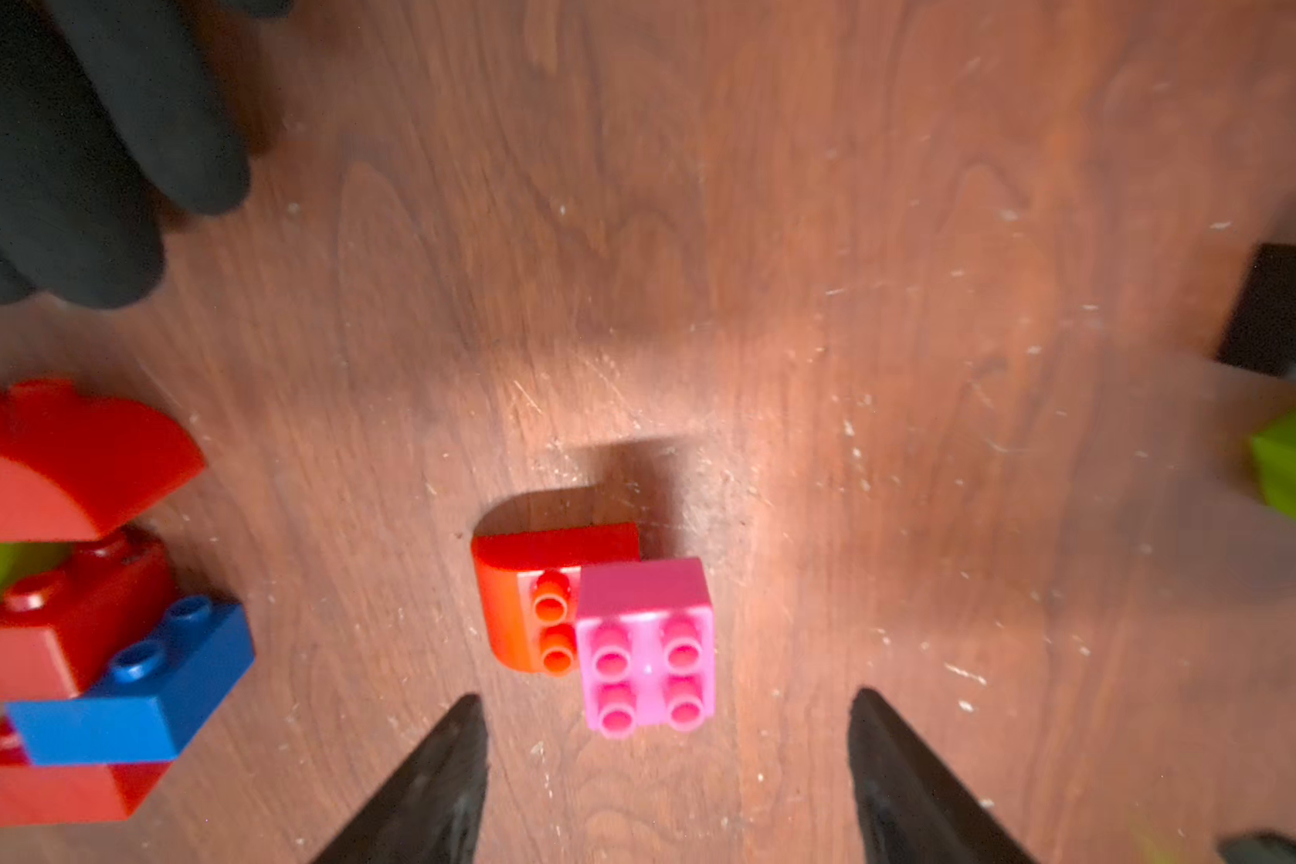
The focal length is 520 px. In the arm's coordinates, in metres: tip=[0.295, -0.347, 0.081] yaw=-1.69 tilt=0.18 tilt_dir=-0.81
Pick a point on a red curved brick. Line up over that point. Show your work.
Red curved brick: at (512, 579)
Going straight down, the gripper lands at: (657, 586)
Gap right in the image ≈ -0.038 m
Gap up in the image ≈ -0.006 m
Image right, in the arm's axes = (cos(yaw), sin(yaw)) = (cos(-1.69), sin(-1.69)) = (-0.119, -0.993)
Image up, in the arm's axes = (-sin(yaw), cos(yaw)) = (0.993, -0.119)
Move = gap right × image right + gap up × image up = -0.038 × (-0.119, -0.993) + (-0.006) × (0.993, -0.119) = (-0.001, 0.038) m
Goal = tip + move = (0.295, -0.347) + (-0.001, 0.038) = (0.294, -0.309) m
Distance to move = √((-0.001)² + 0.038²) = 0.038 m
Lined up before moving (within 0.02 m)? 0.038 ≥ 0.02, so no
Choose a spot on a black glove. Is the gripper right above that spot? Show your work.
Black glove: at (62, 139)
Going straight down, the gripper lands at: (657, 586)
Gap right in the image ≈ -0.111 m
Gap up in the image ≈ 0.093 m
Image right, in the arm's axes = (cos(yaw), sin(yaw)) = (cos(-1.69), sin(-1.69)) = (-0.119, -0.993)
Image up, in the arm's axes = (-sin(yaw), cos(yaw)) = (0.993, -0.119)
Move = gap right × image right + gap up × image up = -0.111 × (-0.119, -0.993) + 0.093 × (0.993, -0.119) = (0.106, 0.099) m
Goal = tip + move = (0.295, -0.347) + (0.106, 0.099) = (0.401, -0.248) m
Distance to move = √(0.106² + 0.099²) = 0.145 m
Lined up (within 0.02 m)? 0.145 ≥ 0.02, so no
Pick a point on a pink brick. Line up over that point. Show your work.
Pink brick: at (647, 642)
Going straight down, the gripper lands at: (657, 586)
Gap right in the image ≈ -0.003 m
Gap up in the image ≈ -0.010 m
Image right, in the arm's axes = (cos(yaw), sin(yaw)) = (cos(-1.69), sin(-1.69)) = (-0.119, -0.993)
Image up, in the arm's axes = (-sin(yaw), cos(yaw)) = (0.993, -0.119)
Move = gap right × image right + gap up × image up = -0.003 × (-0.119, -0.993) + (-0.010) × (0.993, -0.119) = (-0.010, 0.004) m
Goal = tip + move = (0.295, -0.347) + (-0.010, 0.004) = (0.285, -0.343) m
Distance to move = √((-0.010)² + 0.004²) = 0.011 m
Lined up before moving (within 0.02 m)? 0.011 < 0.02, so yes
